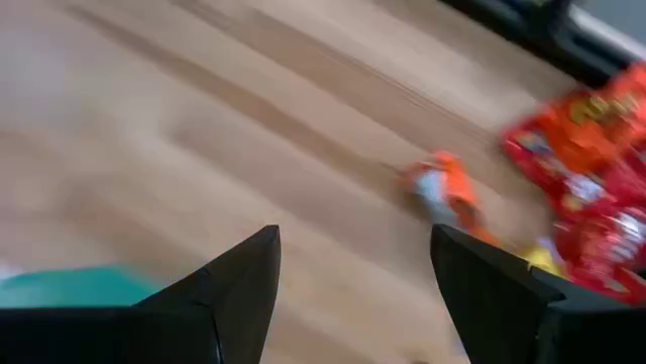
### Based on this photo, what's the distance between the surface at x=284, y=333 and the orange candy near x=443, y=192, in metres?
Taking depth into account, the surface at x=284, y=333 and the orange candy near x=443, y=192 are 0.14 metres apart.

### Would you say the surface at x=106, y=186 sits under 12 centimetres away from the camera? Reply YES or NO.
NO

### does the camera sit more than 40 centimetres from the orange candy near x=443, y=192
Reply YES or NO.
NO

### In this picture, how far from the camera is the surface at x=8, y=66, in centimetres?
From the viewpoint of this photo, the surface at x=8, y=66 is 23 centimetres away.

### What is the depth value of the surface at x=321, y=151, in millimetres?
The camera sees the surface at x=321, y=151 at a depth of 225 millimetres.

